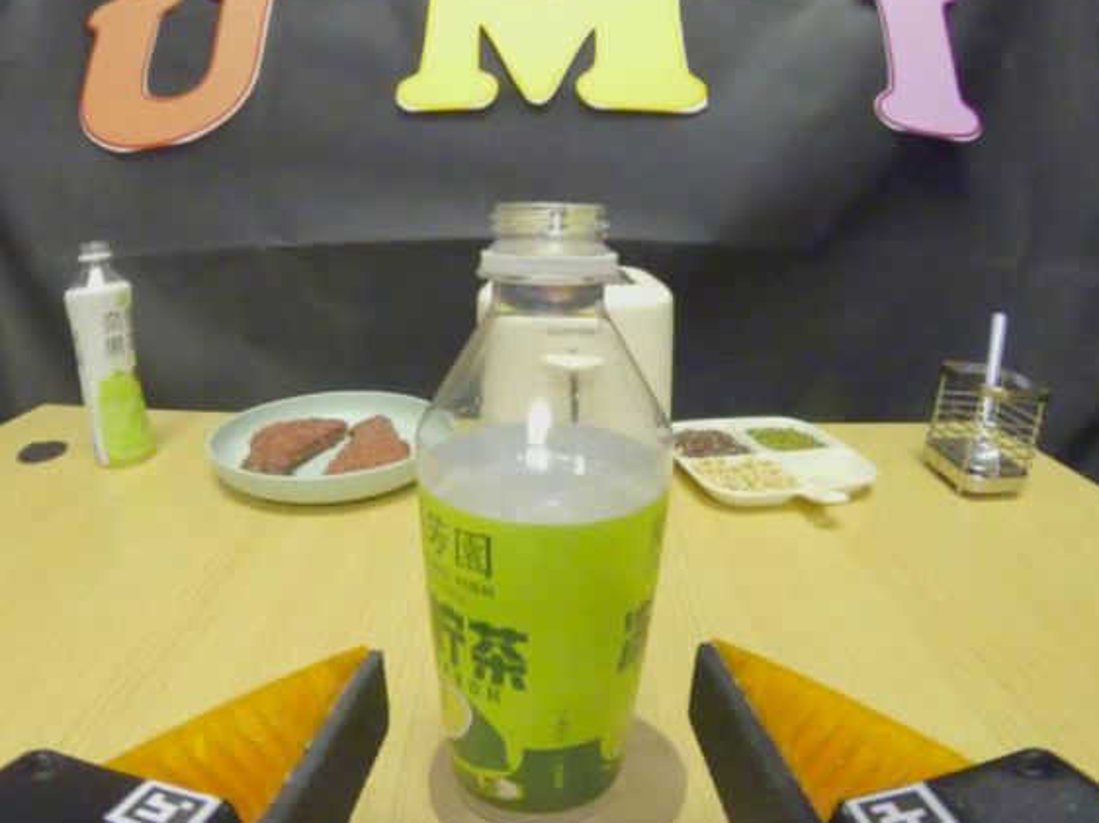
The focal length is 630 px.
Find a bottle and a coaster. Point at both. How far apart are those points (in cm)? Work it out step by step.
Bottle: at (544, 433), depth ≈ 13.4 cm
Coaster: at (640, 804), depth ≈ 18.2 cm
Offset in the image plane ≈ 16.1 cm
Depth offset = 18.2 - 13.4 = 4.8 cm
Total distance = √(offset in the image plane² + depth offset²) = √(16.1² + 4.8²) = 16.8 cm
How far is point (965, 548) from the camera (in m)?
0.350
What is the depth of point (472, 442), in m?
0.135
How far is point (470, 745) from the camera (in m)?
0.159
